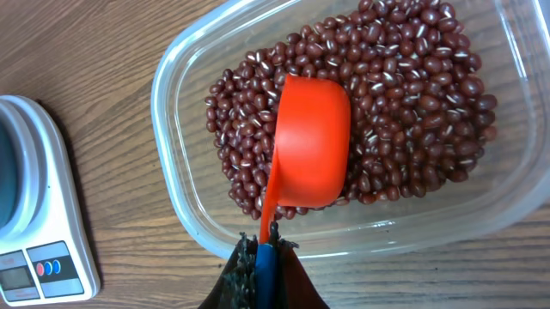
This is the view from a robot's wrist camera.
Operator: From this vantage point, how far off is the surface at x=277, y=142?
Robot: 4.3 in from the camera.
Operator: How much distance separates the camera from the surface at x=297, y=92?
Robot: Around 4.5 in.
Operator: How far into the scene is the surface at x=483, y=80, counting from the camera?
Robot: 5.8 in or so.
Operator: Estimate the distance that separates the surface at x=417, y=166 and the surface at x=62, y=294.
Robot: Somewhere around 13.4 in.
Operator: Distance between the surface at x=157, y=33 and the surface at x=297, y=92 please
Robot: My estimate is 6.9 in.
